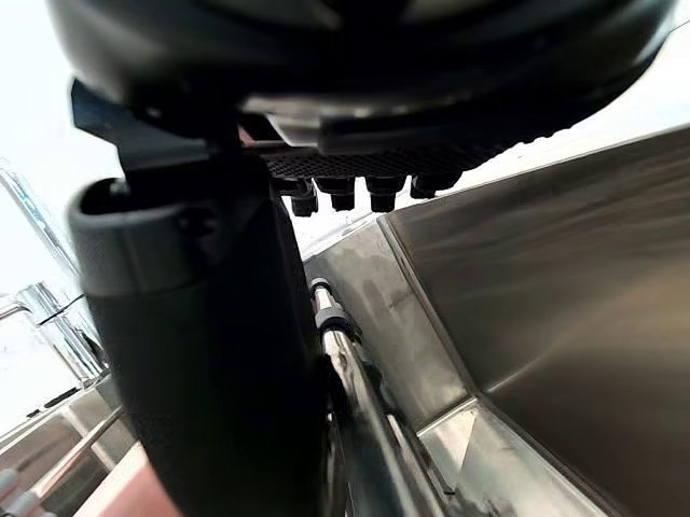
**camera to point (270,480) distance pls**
The camera is 6.0 cm from point (270,480).

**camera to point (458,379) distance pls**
The camera is 41.5 cm from point (458,379).

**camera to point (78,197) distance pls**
The camera is 4.9 cm from point (78,197).

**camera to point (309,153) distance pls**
The camera is 7.1 cm from point (309,153).

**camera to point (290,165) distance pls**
The camera is 7.5 cm from point (290,165).

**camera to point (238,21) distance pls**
The camera is 4.2 cm from point (238,21).

